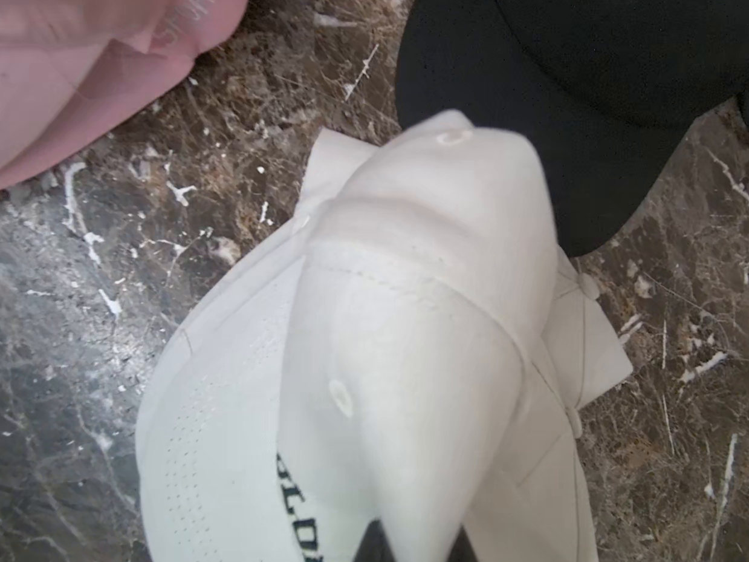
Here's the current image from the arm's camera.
**Putting the black baseball cap at pixel x=583, y=48 and the brim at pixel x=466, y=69 in a lunchbox without changing their sideways order in the image, on which side does the brim end up: left or right?**
Left.

**If this photo were rotated a full 360 degrees, would the brim end up to the left or right of the black baseball cap at pixel x=583, y=48?**
Left.

